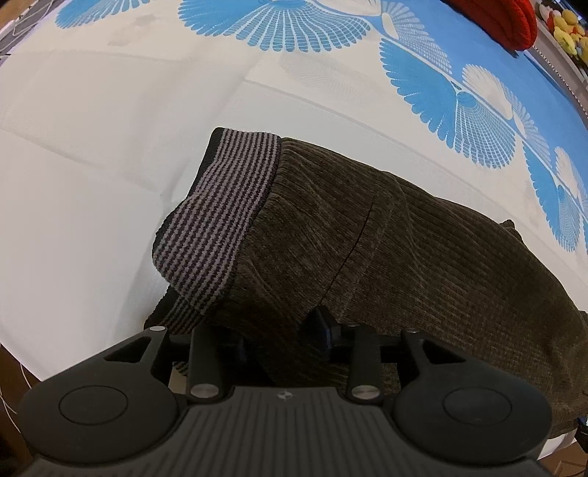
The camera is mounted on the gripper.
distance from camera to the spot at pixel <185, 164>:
200 millimeters.
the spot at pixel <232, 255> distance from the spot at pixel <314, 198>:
54 millimeters.
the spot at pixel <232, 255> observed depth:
121 millimeters.
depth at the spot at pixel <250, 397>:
59 millimeters.
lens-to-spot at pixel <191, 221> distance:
120 millimeters.
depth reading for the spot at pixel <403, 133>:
252 millimeters.
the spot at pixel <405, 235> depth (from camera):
164 millimeters.
